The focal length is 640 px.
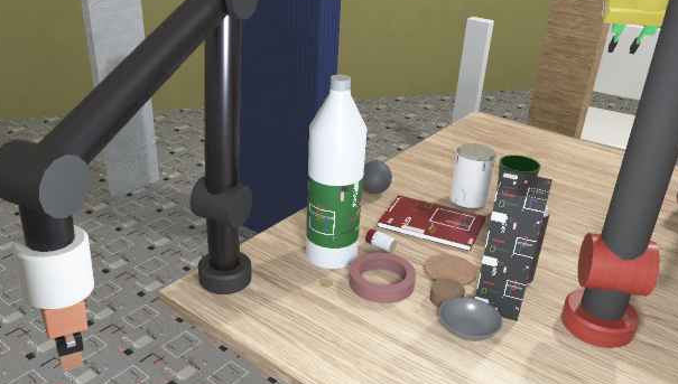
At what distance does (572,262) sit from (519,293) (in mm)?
220

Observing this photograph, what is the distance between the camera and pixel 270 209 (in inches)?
105.22

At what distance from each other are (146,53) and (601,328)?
0.70 m

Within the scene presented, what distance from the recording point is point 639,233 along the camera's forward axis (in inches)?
33.40

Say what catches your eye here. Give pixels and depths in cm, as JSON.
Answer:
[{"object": "can", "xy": [472, 176], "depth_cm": 121.6}, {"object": "battery", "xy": [381, 241], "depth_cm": 109.5}, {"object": "book", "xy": [433, 222], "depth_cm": 118.0}, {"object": "ball", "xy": [377, 177], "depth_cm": 124.7}]

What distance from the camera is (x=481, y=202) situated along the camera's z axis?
124.6 cm

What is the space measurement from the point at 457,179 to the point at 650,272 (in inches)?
17.29

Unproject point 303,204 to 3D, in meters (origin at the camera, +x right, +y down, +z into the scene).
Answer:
(-0.144, 0.050, 2.537)

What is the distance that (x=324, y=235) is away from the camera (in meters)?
1.02

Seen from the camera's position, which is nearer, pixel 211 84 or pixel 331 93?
pixel 211 84

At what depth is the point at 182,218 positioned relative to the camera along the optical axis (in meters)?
2.86

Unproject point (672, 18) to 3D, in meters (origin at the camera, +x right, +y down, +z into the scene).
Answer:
(0.377, -0.196, 0.749)

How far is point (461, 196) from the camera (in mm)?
1243

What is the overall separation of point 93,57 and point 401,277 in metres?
2.12

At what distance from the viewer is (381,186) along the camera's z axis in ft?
4.12

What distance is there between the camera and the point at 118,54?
2.75m
